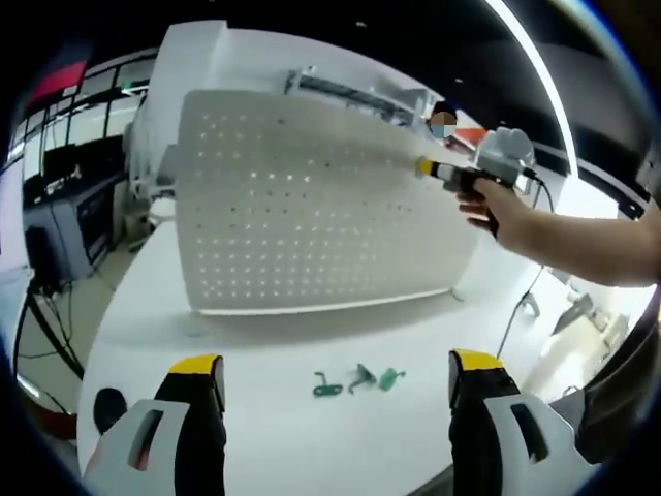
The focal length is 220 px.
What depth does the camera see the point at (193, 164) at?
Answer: 233 millimeters
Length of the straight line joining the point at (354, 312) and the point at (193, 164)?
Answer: 405 millimeters
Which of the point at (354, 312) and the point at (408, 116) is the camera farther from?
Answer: the point at (408, 116)
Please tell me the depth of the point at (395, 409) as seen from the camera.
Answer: 263 millimeters
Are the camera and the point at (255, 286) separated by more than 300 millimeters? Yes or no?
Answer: yes
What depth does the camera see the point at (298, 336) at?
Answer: 369 millimeters
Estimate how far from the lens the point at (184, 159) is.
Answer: 225 millimeters
